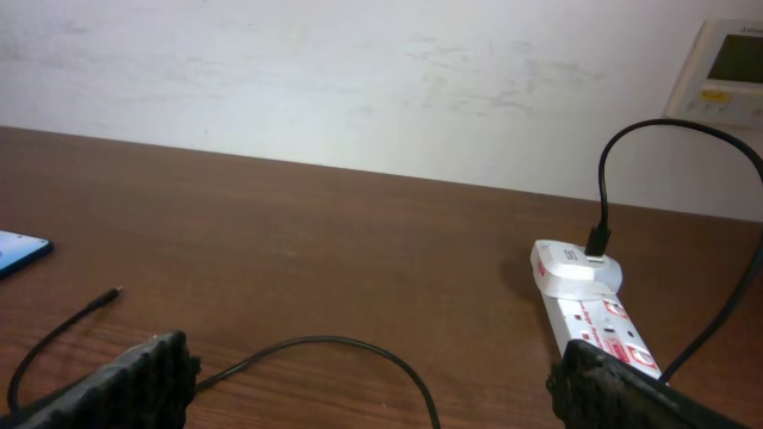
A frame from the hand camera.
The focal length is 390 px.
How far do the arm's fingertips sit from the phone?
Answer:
around 0.449 m
